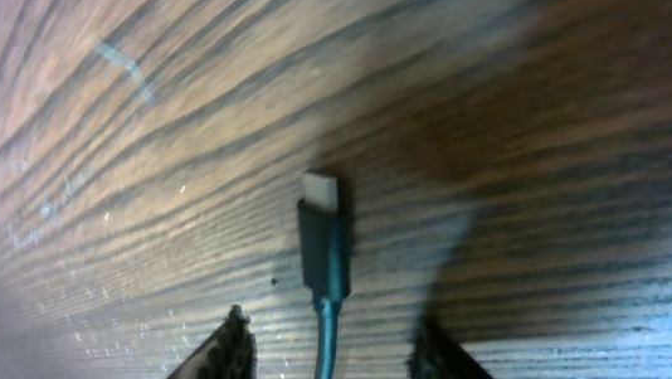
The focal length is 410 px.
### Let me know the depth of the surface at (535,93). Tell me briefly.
Roughly 6.0 centimetres.

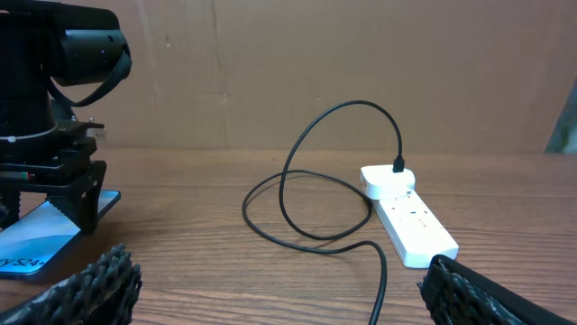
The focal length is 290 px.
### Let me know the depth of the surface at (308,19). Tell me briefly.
Roughly 52.7 centimetres.

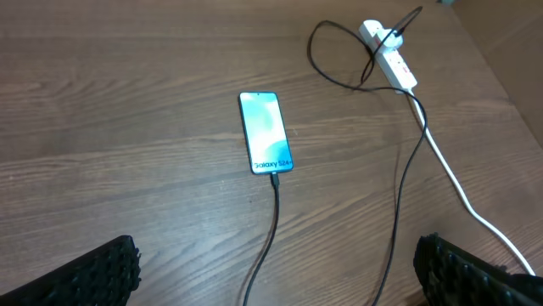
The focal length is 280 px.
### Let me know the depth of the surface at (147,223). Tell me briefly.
Roughly 38.4 centimetres.

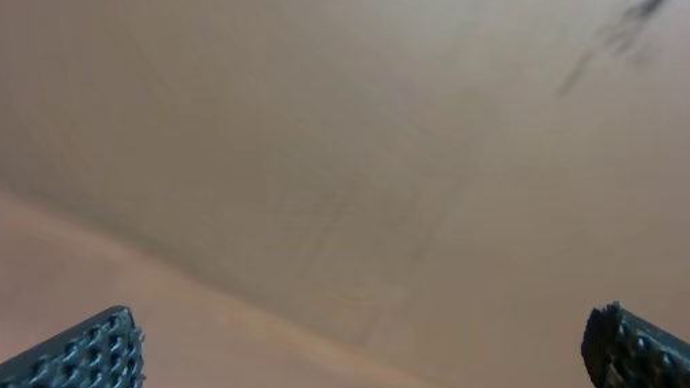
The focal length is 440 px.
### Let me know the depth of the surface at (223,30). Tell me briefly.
Roughly 56.3 centimetres.

